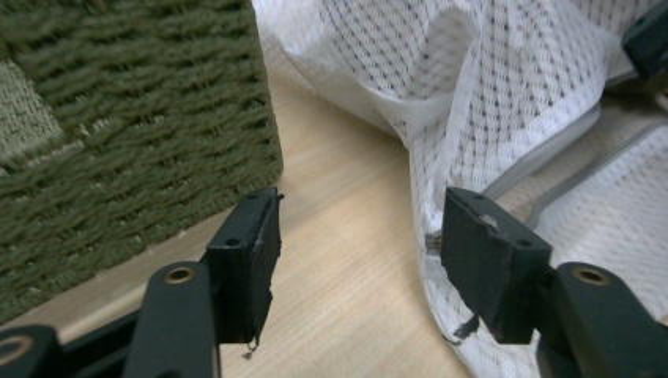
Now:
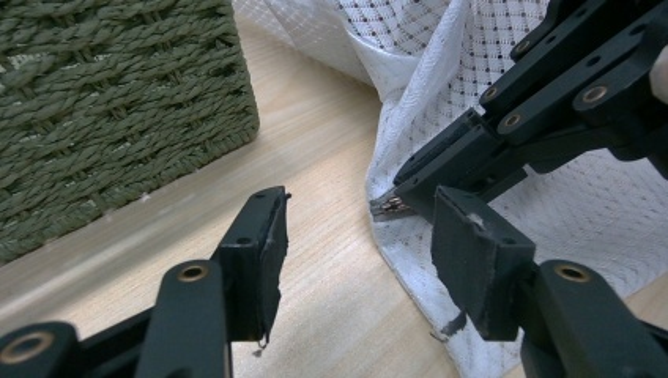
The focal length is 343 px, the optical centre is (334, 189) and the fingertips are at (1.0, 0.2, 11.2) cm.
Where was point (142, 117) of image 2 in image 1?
[187, 165]
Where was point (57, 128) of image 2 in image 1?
[119, 176]
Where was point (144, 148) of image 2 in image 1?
[185, 191]
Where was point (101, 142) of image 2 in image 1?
[152, 187]
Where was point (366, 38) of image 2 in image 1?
[385, 91]
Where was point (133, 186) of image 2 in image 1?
[173, 224]
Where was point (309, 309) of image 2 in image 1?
[331, 337]
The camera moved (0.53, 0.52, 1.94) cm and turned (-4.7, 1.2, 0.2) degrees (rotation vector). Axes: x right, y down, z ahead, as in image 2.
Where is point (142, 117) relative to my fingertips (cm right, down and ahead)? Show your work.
Match in image 1: (187, 165)
Lens distortion: small
Without the rotation = (187, 165) rotated by (4.7, -1.2, -0.2) degrees = (177, 137)
Parallax in x = 177 − 142 = 35 px
Pixels from centre = 177 − 334 = -157 px
Depth = (focal length × move right − pixels from centre × move ahead) / parallax = (343 × 0.53 − (-157) × 1.94) / 35 = (181.79 − (-304.58)) / 35 = 486.37 / 35 = 13.9 cm
Right of the camera = (x − centre x) × depth / focal length = (142 − 334) × 13.9 / 343 = -7.8 cm
Down from the camera = (y − centre y) × depth / focal length = (117 − 189) × 13.9 / 343 = -2.9 cm
From the fingertips = (right, down, depth) − fingertips = (-7.8, -2.9, 13.9) − (1.0, 0.2, 11.2) = (-8.8, -3.1, 2.7) cm
Between the fingers? no
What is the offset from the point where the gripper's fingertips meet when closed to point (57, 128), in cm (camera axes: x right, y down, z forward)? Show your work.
Match in image 1: (119, 176)
Lens distortion: small
Without the rotation = (119, 176) rotated by (4.7, -1.2, -0.2) degrees = (107, 148)
Parallax in x = 107 − 57 = 50 px
Pixels from centre = 107 − 334 = -227 px
Depth = (focal length × move right − pixels from centre × move ahead) / parallax = (343 × 0.53 − (-227) × 1.94) / 50 = (181.79 − (-440.38)) / 50 = 622.17 / 50 = 12.4 cm
Right of the camera = (x − centre x) × depth / focal length = (57 − 334) × 12.4 / 343 = -10.0 cm
Down from the camera = (y − centre y) × depth / focal length = (128 − 189) × 12.4 / 343 = -2.2 cm
From the fingertips = (right, down, depth) − fingertips = (-10.0, -2.2, 12.4) − (1.0, 0.2, 11.2) = (-11.0, -2.4, 1.2) cm
Between the fingers? no
